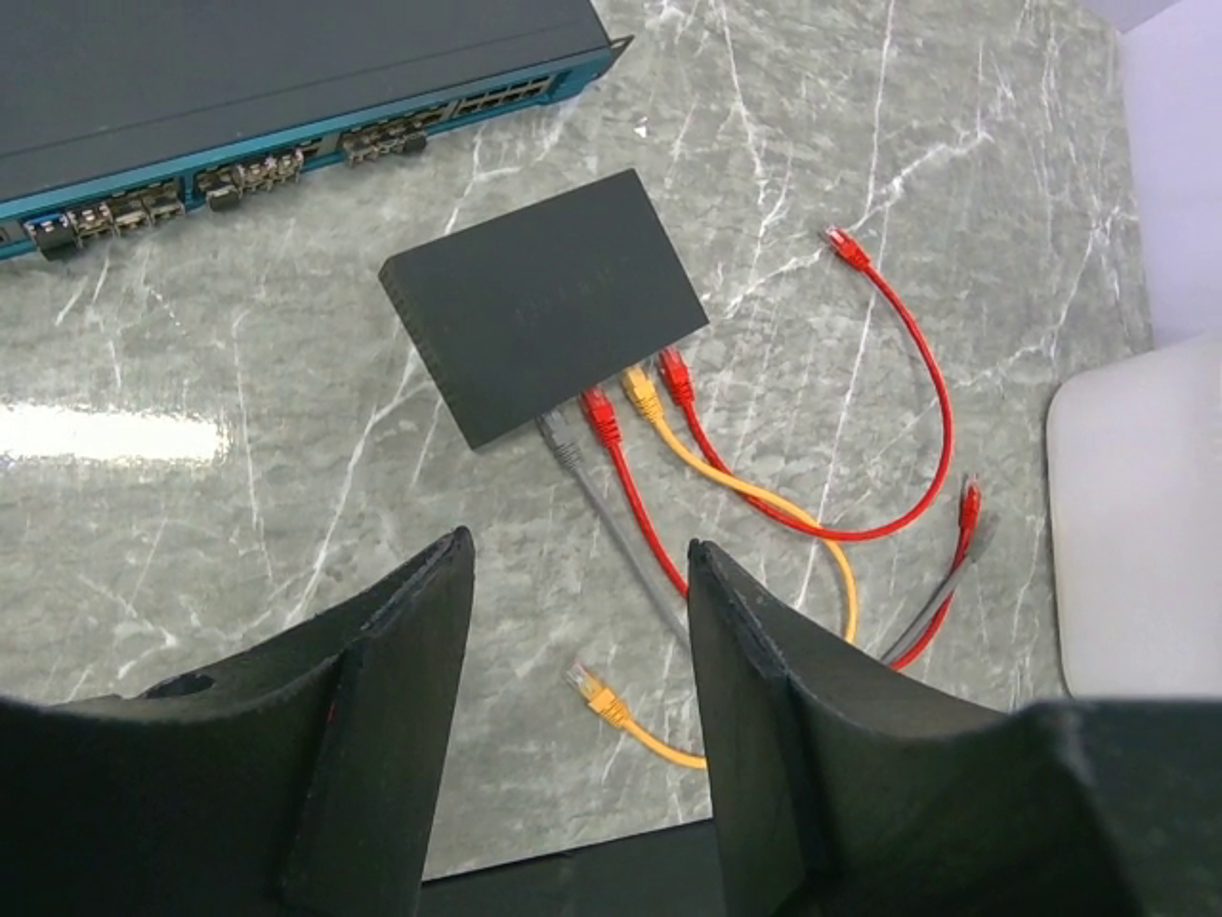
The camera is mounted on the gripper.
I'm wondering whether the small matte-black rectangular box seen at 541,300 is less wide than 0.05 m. No.
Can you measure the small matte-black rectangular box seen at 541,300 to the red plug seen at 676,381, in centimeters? 9.6 cm.
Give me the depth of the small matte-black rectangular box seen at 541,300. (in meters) 0.387 m.
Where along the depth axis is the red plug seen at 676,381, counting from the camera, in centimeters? 43.6 cm.
